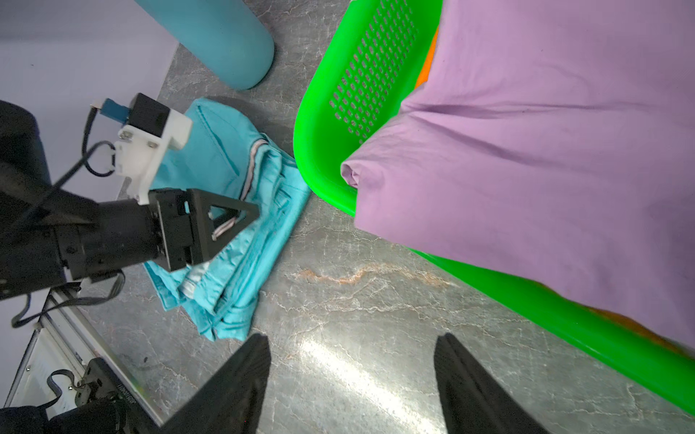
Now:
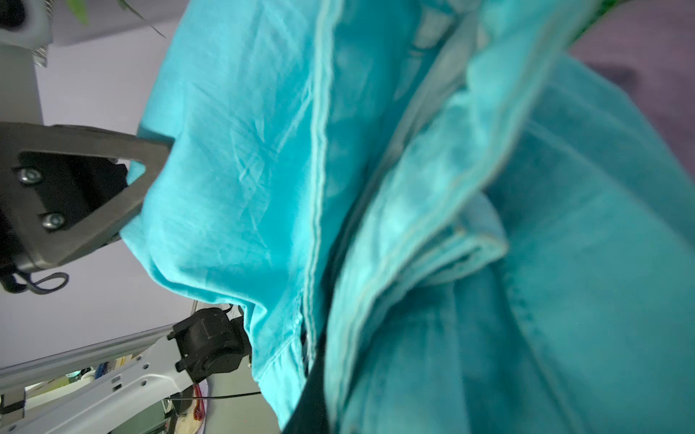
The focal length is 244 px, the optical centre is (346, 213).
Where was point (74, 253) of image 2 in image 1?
moved
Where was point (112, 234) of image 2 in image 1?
moved
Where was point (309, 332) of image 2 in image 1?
moved
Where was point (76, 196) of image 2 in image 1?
moved
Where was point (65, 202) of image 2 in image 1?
moved
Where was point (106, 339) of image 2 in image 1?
out of view
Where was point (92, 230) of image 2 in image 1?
moved
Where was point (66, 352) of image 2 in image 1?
out of view
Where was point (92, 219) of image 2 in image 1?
moved
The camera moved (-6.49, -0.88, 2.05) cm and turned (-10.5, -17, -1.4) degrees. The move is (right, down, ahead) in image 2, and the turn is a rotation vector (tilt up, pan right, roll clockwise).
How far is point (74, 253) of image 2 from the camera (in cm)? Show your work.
In image 1: it moved, so can't triangulate
Depth by eye ~ 11.3 cm
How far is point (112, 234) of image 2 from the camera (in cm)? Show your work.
In image 1: it moved, so can't triangulate
Depth by eye ~ 11.5 cm
